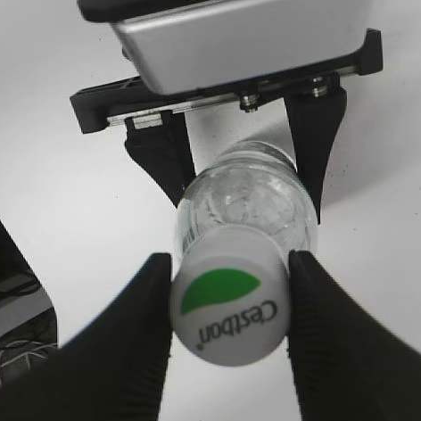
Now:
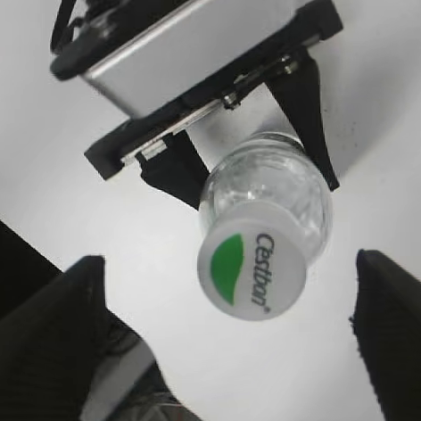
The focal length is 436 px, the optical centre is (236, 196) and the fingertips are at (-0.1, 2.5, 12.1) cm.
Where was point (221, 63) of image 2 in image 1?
[264, 71]
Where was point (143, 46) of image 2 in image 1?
[192, 20]
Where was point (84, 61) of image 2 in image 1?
[121, 9]
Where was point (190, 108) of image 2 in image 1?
[204, 95]
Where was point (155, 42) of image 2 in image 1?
[207, 20]
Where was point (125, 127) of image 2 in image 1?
[125, 86]
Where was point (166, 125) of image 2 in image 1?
[171, 102]
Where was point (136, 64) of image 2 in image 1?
[178, 36]
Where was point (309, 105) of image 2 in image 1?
[322, 136]
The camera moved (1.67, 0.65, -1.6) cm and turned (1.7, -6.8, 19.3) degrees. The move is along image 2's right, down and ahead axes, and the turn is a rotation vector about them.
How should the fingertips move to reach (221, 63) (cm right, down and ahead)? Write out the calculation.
Match in image 1: (264, 71)
Lens distortion: small
With the camera's turn undone = (264, 71) rotated by (-1.7, 6.8, -19.3) degrees = (274, 73)
Shift in x = 274 - 221 = 53 px
Pixels from centre = 274 - 236 = 38 px
Depth = (focal length * move right - pixels from centre * move ahead) / shift = (436 * 1.67 - 38 * (-1.6)) / 53 = (728.12 - (-60.8)) / 53 = 788.92 / 53 = 14.9 cm
Right of the camera = (x - centre x) * depth / focal length = (221 - 236) * 14.9 / 436 = -0.5 cm
Down from the camera = (y - centre y) * depth / focal length = (63 - 196) * 14.9 / 436 = -4.5 cm
From the fingertips = (right, down, depth) - fingertips = (-0.5, -4.5, 14.9) - (-0.1, 2.5, 12.1) = (-0.4, -7.0, 2.8) cm
Would closing now pinch that exact spot? no
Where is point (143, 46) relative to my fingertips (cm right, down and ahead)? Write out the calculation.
Match in image 1: (192, 20)
Lens distortion: small
With the camera's turn undone = (192, 20) rotated by (-1.7, 6.8, -19.3) degrees = (191, 52)
Shift in x = 191 - 143 = 48 px
Pixels from centre = 191 - 236 = -45 px
Depth = (focal length * move right - pixels from centre * move ahead) / shift = (436 * 1.67 - (-45) * (-1.6)) / 48 = (728.12 - 72) / 48 = 656.12 / 48 = 13.7 cm
Right of the camera = (x - centre x) * depth / focal length = (143 - 236) * 13.7 / 436 = -2.9 cm
Down from the camera = (y - centre y) * depth / focal length = (46 - 196) * 13.7 / 436 = -4.7 cm
From the fingertips = (right, down, depth) - fingertips = (-2.9, -4.7, 13.7) - (-0.1, 2.5, 12.1) = (-2.8, -7.2, 1.6) cm
Would closing now pinch that exact spot? no
